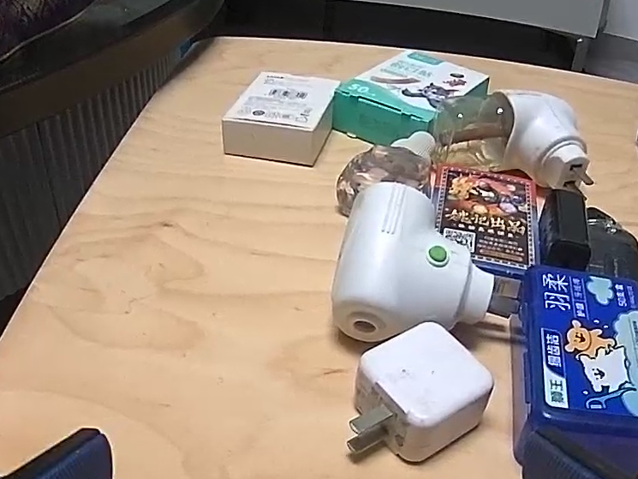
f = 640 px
Starting at the white charger in the picture, which horizontal direction leads toward the small black block at (566,225), left or right?
Right

If this shot were printed on clear film and looked at from the back, would the white charger appear on the right or left of the small black block at (566,225)?
Right

Measuring in pixels up from the bottom edge of the photo, is the small black block at (566,225) at a greater height than the white charger?
Yes

